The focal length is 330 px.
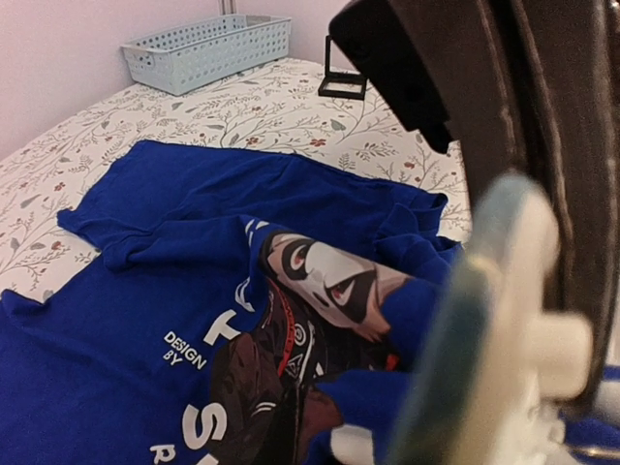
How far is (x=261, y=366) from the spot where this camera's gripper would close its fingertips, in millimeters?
88

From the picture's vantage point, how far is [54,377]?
0.161m

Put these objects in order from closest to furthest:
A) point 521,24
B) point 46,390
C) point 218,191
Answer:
point 521,24, point 46,390, point 218,191

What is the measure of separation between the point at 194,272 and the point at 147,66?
448 mm

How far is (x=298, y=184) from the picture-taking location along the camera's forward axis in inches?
11.91

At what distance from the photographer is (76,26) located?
415 mm

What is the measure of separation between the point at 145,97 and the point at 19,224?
0.315 m

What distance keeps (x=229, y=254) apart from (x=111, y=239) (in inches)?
4.40

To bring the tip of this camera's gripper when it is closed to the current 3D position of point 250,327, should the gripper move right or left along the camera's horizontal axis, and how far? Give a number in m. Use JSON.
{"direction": "left", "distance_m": 0.035}

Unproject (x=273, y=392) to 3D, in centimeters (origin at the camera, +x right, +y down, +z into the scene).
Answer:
(-1.8, 8.8, 16.1)

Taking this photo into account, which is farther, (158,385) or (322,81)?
(322,81)

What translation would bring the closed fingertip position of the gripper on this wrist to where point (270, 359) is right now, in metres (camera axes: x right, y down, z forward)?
(-0.020, 0.022, 0.080)

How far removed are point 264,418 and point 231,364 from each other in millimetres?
40

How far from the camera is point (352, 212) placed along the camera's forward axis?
0.276 m

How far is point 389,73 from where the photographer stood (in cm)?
8.4

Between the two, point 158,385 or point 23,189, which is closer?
point 158,385

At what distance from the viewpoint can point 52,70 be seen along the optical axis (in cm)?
41.8

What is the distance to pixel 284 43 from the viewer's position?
591 millimetres

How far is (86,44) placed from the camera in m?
0.451

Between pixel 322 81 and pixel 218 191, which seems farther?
pixel 322 81

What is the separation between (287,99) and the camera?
0.453 metres

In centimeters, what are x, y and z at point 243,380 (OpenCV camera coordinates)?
(-3.5, 8.5, 17.0)

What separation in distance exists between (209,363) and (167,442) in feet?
0.180

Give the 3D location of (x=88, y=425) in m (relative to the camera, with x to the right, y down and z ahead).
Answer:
(-0.131, 0.118, 0.143)

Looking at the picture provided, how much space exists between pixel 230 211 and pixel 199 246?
5.8 centimetres

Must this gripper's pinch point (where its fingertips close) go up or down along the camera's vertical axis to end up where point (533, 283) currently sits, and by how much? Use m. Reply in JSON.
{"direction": "up", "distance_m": 0.046}

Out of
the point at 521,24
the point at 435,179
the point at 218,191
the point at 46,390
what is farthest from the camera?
the point at 435,179
